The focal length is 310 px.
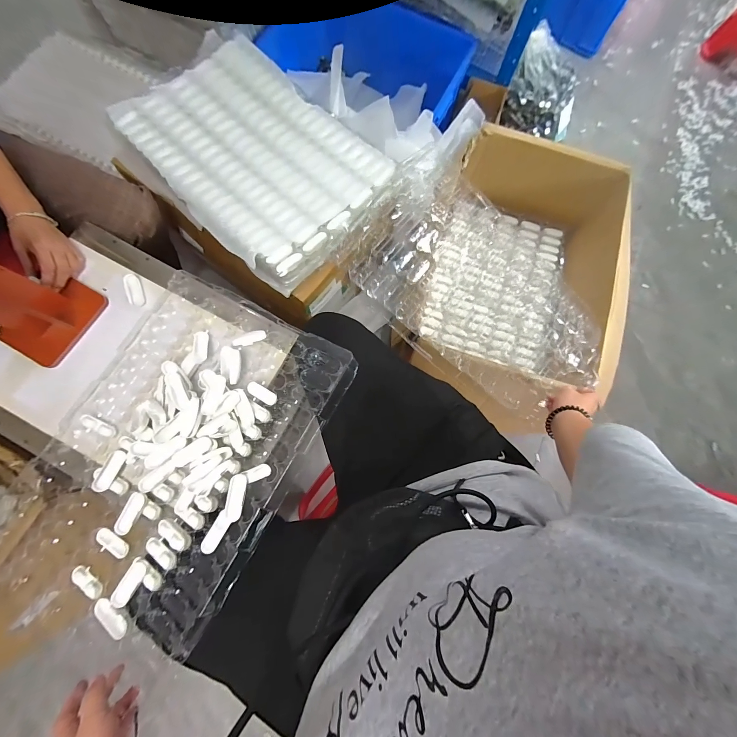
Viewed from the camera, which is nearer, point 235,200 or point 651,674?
point 651,674

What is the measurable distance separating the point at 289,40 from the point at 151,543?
65.82 inches

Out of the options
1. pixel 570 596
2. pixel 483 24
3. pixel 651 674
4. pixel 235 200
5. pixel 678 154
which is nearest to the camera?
pixel 651 674

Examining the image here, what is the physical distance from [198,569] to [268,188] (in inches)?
29.51

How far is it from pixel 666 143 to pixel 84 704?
92.87 inches

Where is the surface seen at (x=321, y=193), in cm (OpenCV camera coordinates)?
(-10.8, -40.0, 70.6)

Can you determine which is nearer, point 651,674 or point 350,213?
point 651,674

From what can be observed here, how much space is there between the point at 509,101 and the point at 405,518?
54.45 inches

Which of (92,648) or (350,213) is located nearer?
(92,648)

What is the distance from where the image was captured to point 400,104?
3.723ft

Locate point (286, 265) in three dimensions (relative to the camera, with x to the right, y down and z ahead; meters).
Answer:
(-0.176, -0.219, 0.659)

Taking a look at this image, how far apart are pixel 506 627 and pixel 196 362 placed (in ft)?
1.826

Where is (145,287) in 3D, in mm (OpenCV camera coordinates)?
(-433, -156, 599)

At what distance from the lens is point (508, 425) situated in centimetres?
64.7

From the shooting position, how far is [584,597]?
152 millimetres

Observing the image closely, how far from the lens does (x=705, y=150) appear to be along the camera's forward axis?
1333 millimetres

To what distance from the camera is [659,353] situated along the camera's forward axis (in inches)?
47.24

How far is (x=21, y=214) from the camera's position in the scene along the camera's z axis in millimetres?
556

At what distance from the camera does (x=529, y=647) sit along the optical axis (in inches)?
6.10

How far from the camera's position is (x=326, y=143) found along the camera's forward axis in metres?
0.733

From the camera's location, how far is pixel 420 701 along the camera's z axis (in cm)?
17.8

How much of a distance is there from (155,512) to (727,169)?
2.256m

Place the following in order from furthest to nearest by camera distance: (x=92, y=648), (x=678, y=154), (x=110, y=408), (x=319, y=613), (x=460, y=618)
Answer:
(x=678, y=154) → (x=110, y=408) → (x=92, y=648) → (x=319, y=613) → (x=460, y=618)
